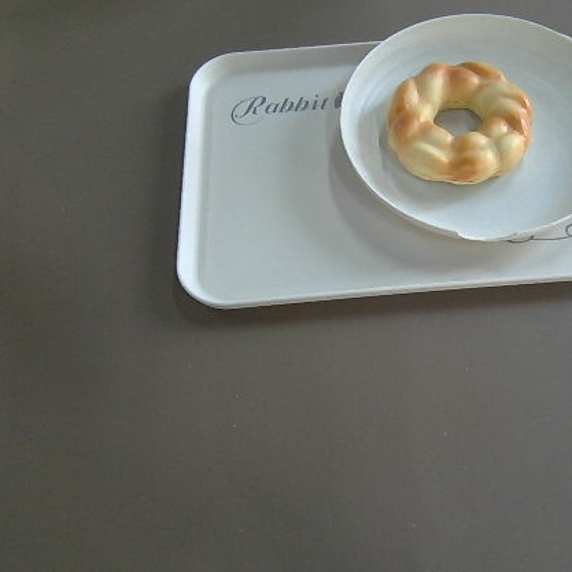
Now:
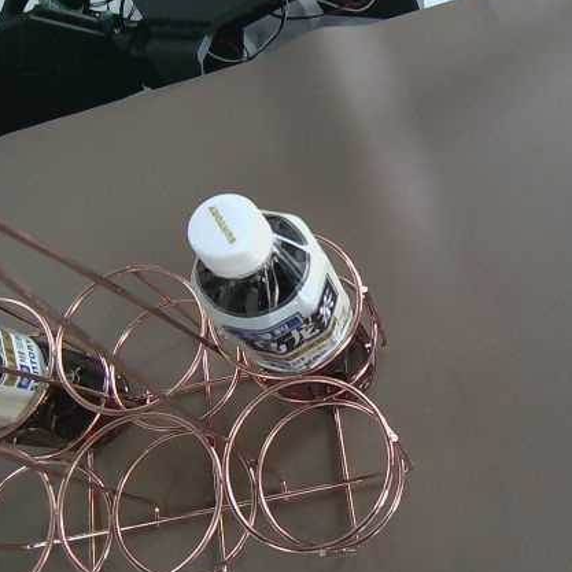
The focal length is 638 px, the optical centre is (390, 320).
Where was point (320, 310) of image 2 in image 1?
out of view
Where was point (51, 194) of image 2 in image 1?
out of view
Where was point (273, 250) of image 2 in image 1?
out of view
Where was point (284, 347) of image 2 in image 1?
out of view
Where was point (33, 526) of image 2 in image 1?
out of view
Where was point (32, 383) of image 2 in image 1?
out of view
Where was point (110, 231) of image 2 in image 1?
out of view
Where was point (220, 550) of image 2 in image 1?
out of view
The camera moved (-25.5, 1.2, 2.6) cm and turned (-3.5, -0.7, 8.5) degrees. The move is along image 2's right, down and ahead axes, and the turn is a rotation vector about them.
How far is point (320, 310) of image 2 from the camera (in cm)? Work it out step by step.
In image 1: out of view, so can't triangulate
Depth: about 29.3 cm
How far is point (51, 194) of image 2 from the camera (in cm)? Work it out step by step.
In image 1: out of view, so can't triangulate
Depth: about 53.1 cm
